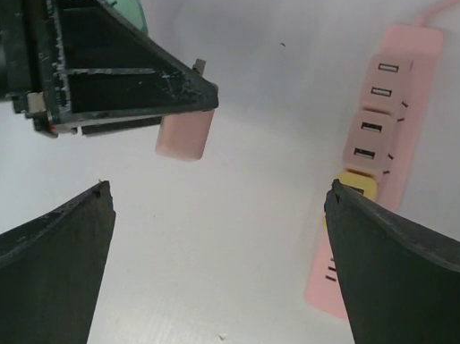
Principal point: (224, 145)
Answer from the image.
Operator: I'm trying to figure out where the pink power strip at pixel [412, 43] is compared to the tips of the gripper fingers. Can you give me x, y, z in meters? The axes follow the camera: x right, y down, z forward.
Robot: (0.148, -0.097, 0.150)
Operator: Relative to the point where the closed fingertips meet, find the position of the plug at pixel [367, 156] along the camera axes x right, y down, z forward. Give the answer in meters.
Robot: (0.091, -0.010, 0.091)
